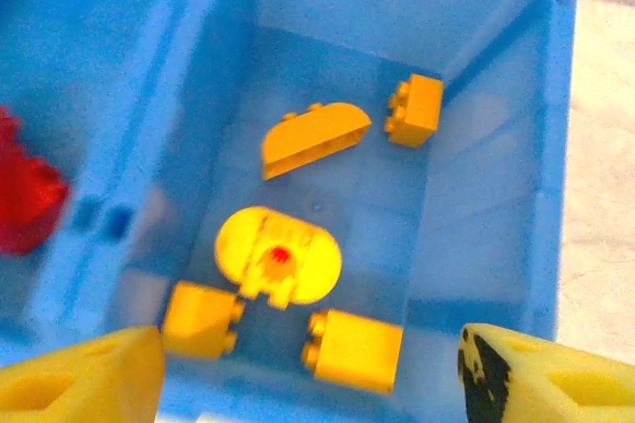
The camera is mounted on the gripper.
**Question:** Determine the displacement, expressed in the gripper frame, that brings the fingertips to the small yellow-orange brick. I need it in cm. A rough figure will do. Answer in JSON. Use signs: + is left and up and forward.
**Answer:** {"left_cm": -6, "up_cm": 1, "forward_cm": 17}

